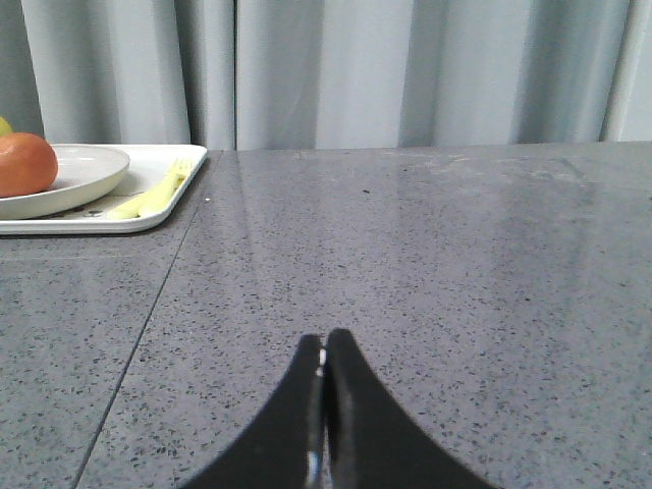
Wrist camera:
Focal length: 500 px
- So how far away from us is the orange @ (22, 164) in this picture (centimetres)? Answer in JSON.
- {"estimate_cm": 45.9}
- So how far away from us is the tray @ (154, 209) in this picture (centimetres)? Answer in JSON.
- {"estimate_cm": 44.8}
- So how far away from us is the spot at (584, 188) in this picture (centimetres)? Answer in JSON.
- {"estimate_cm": 54.2}
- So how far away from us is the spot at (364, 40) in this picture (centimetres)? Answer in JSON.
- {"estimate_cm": 66.5}
